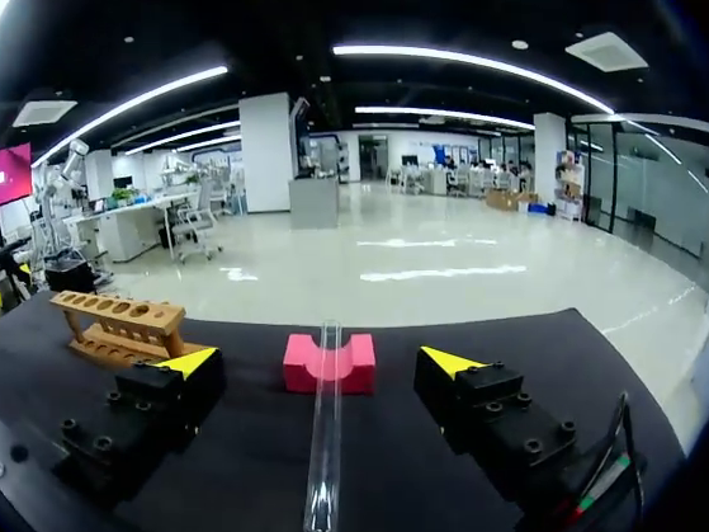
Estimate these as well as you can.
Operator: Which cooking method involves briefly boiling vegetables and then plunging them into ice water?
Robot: Blanching
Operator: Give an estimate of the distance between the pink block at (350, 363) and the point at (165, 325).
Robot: About 16cm
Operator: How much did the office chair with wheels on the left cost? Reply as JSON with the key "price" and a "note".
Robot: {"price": null, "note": "The photo can't show what the chair cost."}
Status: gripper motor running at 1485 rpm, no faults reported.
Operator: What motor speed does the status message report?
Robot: 1485 rpm
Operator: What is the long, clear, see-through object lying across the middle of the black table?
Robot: A glass test tube
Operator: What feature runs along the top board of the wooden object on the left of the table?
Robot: It has a row of round holes along it.
